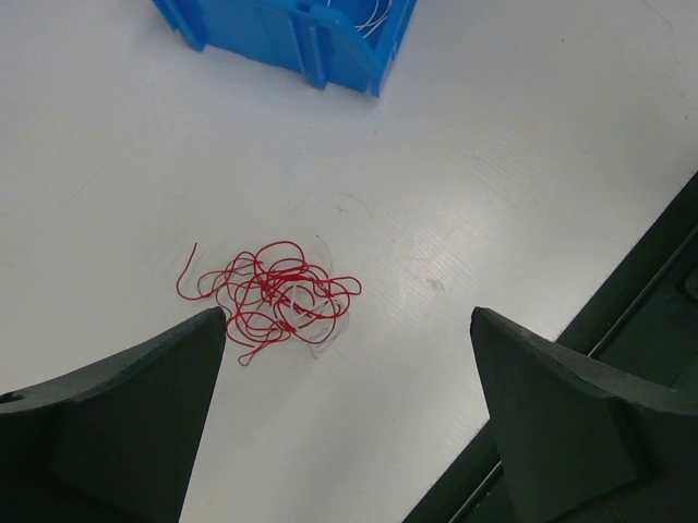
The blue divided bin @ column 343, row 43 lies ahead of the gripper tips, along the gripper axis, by 10.9 inches.
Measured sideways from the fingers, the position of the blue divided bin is 0.2 inches to the left.
